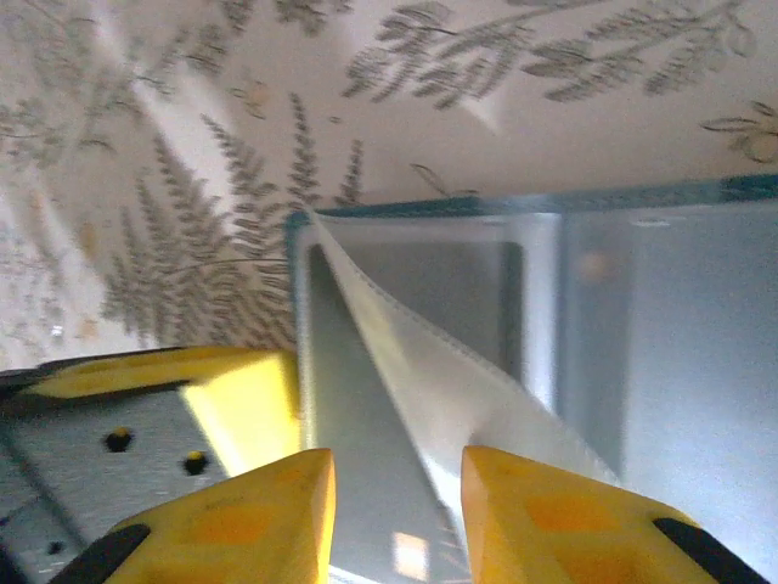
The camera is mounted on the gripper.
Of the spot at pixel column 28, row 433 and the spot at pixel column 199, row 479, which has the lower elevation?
The spot at pixel column 199, row 479.
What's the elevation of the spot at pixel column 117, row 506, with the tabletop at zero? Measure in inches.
2.1 inches.
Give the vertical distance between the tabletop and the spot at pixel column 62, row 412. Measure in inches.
2.4 inches.
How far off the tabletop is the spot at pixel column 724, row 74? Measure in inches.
0.0 inches.
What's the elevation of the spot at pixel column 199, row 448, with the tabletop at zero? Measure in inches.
1.5 inches.
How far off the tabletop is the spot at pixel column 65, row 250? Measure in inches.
0.0 inches.
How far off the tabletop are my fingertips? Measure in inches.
1.0 inches.
